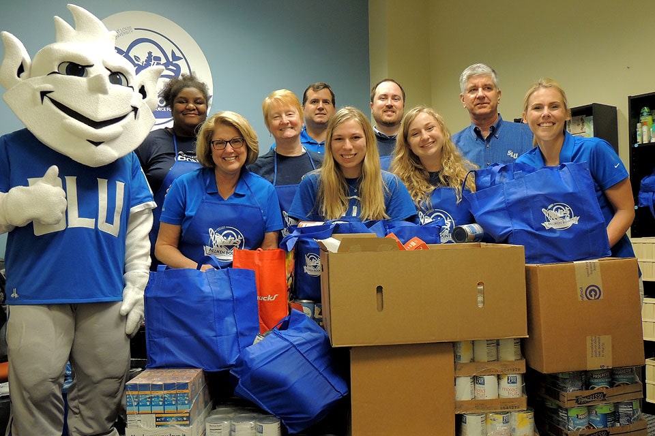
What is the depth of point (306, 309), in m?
2.363
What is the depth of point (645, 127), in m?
3.801
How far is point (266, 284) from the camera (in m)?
2.332
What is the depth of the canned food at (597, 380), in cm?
203.3
